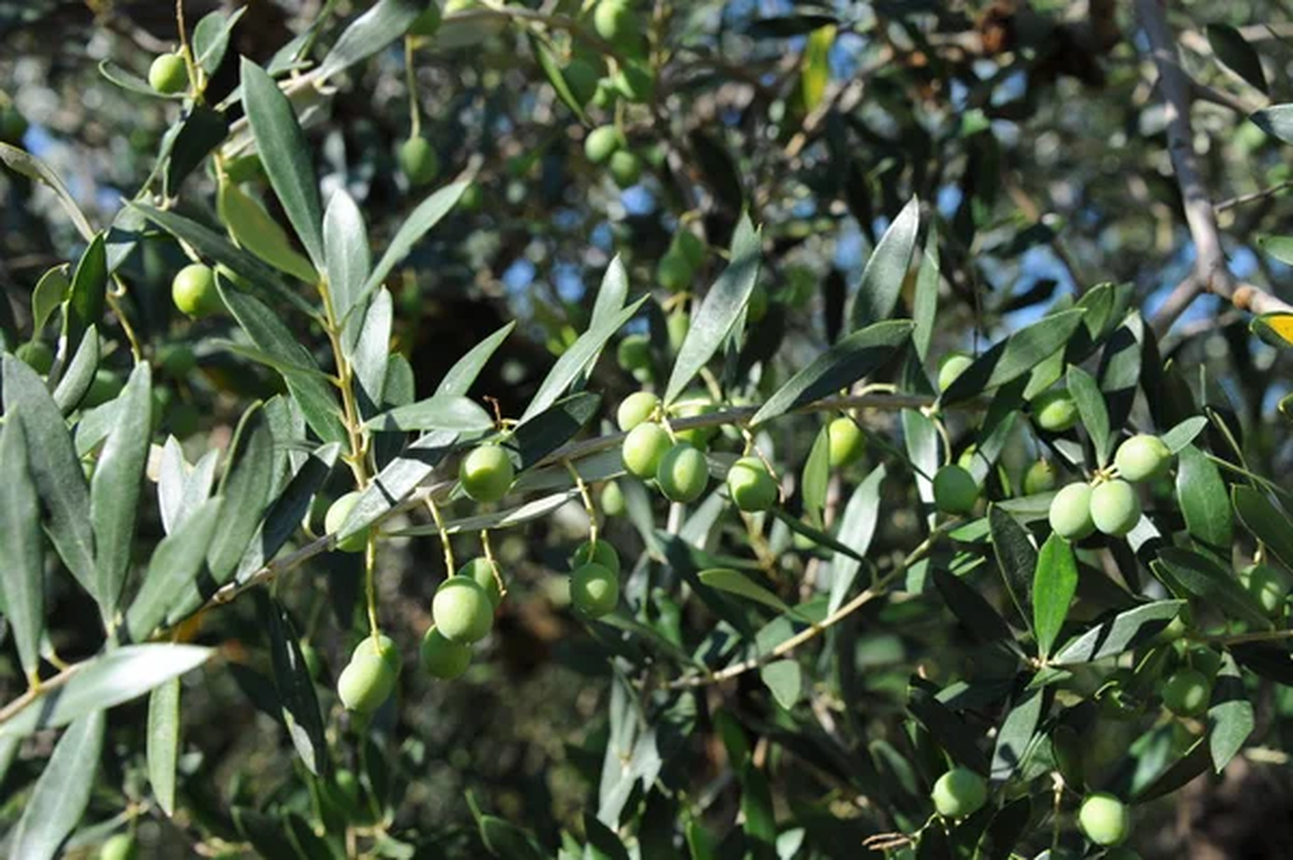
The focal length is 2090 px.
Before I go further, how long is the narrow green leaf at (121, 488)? 0.062 meters
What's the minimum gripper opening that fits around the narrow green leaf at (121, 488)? 0.012 meters
